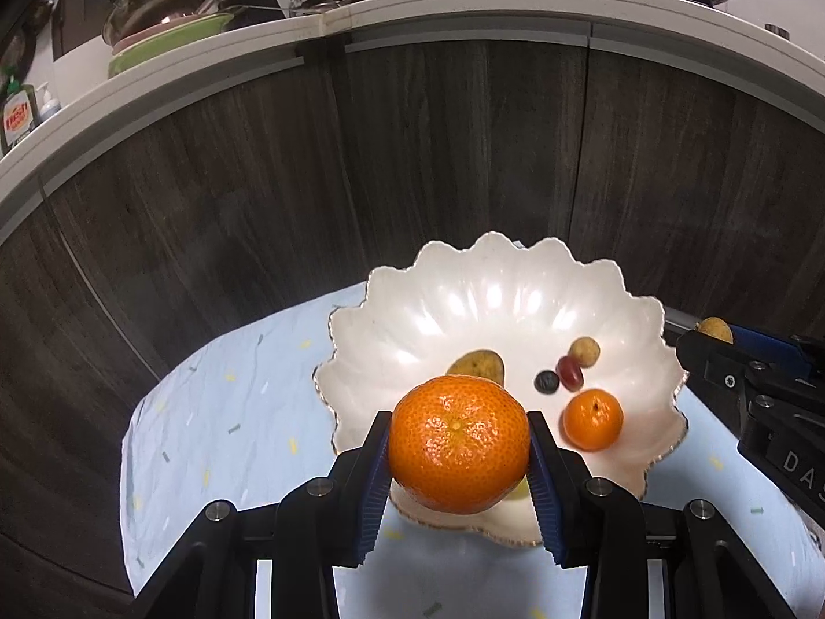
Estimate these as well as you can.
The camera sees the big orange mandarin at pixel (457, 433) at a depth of 94 mm.
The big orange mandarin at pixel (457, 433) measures 41 mm across.
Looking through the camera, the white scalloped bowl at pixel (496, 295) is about 356 mm away.
